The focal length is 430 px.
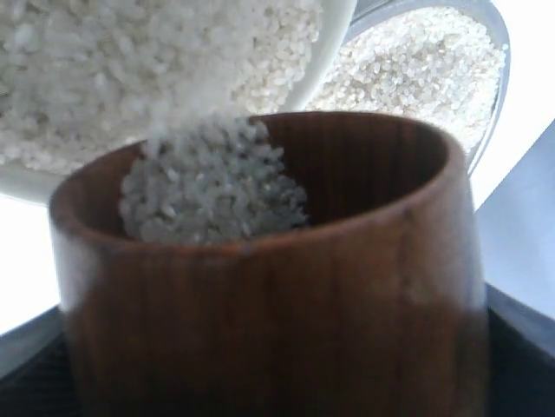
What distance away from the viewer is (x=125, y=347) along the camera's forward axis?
0.065 metres

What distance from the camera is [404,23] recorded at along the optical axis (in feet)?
0.608

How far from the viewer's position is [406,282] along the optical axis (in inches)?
2.54

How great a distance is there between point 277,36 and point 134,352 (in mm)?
101

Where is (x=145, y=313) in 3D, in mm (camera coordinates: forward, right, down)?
(62, -19, 17)

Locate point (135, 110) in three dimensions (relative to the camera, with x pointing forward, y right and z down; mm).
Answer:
(114, -37, -21)

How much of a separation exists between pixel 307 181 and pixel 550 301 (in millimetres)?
652

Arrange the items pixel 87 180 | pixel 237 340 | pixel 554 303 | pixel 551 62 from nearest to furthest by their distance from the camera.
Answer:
pixel 237 340 < pixel 87 180 < pixel 551 62 < pixel 554 303

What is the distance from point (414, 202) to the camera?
65mm

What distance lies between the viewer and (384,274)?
2.46 inches

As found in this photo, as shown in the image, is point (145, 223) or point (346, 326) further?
point (145, 223)

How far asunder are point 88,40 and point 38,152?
3.1 centimetres

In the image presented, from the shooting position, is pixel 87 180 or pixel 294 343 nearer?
pixel 294 343

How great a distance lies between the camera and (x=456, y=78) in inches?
8.82

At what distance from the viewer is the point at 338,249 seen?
0.195 feet

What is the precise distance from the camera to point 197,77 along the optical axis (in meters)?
0.122

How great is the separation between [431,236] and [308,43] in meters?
0.091

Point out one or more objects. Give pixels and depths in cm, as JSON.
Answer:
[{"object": "tipped reddish-brown wooden cup", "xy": [286, 296], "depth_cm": 5.9}, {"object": "small white bowl", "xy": [325, 52], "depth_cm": 14.1}]
